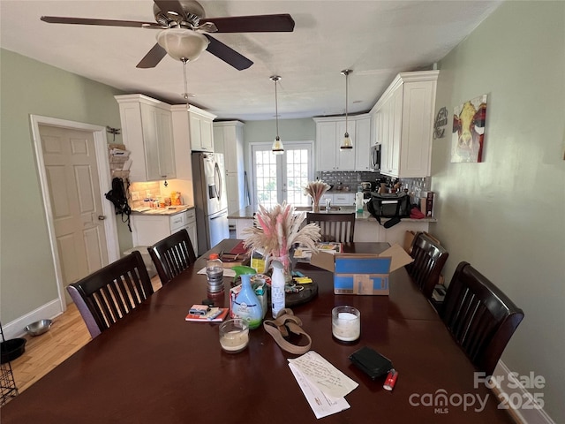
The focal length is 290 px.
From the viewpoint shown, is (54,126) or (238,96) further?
(238,96)

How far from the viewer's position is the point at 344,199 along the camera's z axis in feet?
19.0

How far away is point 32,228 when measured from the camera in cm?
268

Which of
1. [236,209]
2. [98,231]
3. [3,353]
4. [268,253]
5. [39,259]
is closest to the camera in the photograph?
[268,253]

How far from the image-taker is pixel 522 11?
172 centimetres

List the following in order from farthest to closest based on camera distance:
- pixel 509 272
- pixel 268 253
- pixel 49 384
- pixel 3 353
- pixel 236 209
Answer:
1. pixel 236 209
2. pixel 3 353
3. pixel 509 272
4. pixel 268 253
5. pixel 49 384

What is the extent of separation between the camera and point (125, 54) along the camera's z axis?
2.56 metres

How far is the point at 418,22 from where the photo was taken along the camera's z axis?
2088mm

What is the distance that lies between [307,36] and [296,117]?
151 inches

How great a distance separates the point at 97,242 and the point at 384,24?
3811 mm

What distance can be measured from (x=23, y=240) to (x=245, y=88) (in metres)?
2.90

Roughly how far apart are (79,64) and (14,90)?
605 mm

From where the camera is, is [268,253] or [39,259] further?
[39,259]

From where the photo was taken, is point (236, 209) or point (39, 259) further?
point (236, 209)

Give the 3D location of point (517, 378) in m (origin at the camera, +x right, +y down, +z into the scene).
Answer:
(1.50, 1.06, 1.82)

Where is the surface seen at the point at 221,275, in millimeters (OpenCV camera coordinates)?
(-319, 329, 1490)

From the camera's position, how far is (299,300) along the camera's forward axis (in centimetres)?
139

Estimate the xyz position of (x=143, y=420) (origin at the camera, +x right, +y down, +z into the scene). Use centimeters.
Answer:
(-38, 57, 78)

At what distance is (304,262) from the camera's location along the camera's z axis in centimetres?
199

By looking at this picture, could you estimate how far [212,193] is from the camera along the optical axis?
4.77 metres

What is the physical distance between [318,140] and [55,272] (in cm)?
470

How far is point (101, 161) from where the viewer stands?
3.51m

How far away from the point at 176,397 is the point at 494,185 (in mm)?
2284
